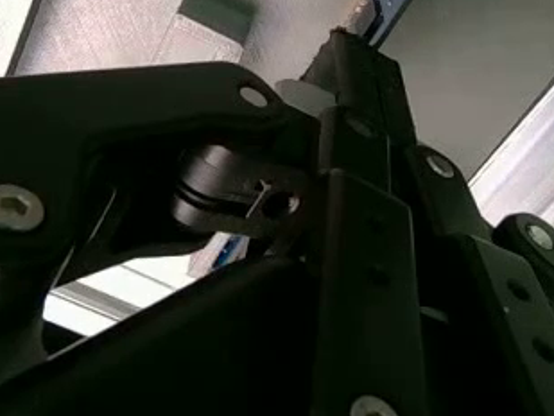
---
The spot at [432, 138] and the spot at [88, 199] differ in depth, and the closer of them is the spot at [88, 199].
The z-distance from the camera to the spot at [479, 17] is 16.6 cm.
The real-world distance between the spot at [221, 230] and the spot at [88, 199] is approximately 2.7 cm.
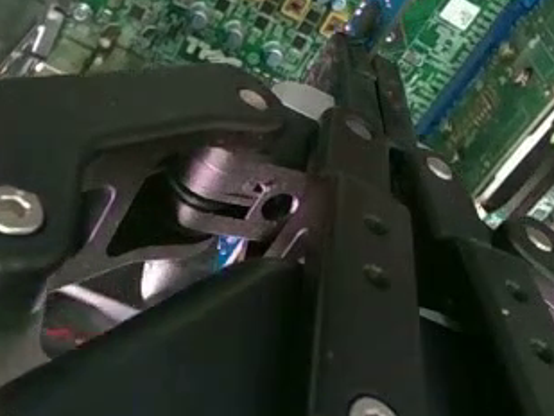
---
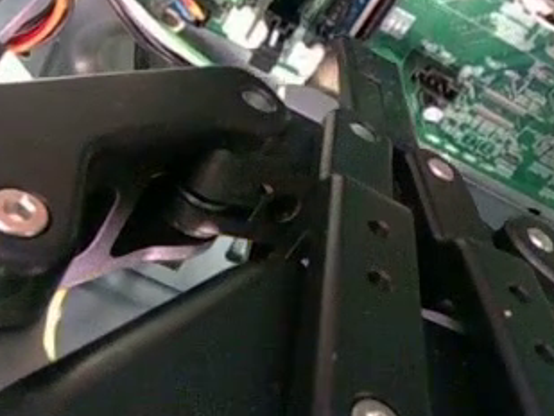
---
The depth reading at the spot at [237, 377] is 7.5 cm.
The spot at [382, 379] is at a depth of 7.3 cm.
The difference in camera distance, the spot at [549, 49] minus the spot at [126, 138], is 9.7 cm.
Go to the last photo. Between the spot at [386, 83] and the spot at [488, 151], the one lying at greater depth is the spot at [488, 151].
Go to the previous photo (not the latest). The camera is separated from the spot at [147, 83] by 10.6 cm.
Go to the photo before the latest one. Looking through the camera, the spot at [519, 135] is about 24.3 cm away.
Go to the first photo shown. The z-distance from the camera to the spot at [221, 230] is 11.3 cm.
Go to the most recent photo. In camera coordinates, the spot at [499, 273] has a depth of 10.0 cm.
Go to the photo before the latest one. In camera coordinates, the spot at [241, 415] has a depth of 7.1 cm.
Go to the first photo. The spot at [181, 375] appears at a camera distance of 7.2 cm.
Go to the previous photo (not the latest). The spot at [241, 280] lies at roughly 8.8 cm from the camera.
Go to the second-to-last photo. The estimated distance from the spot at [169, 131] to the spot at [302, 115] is 4.0 cm.
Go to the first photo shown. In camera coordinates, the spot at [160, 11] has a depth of 16.8 cm.
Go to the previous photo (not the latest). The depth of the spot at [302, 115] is 13.4 cm.
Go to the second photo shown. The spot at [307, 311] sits 8.2 cm from the camera.
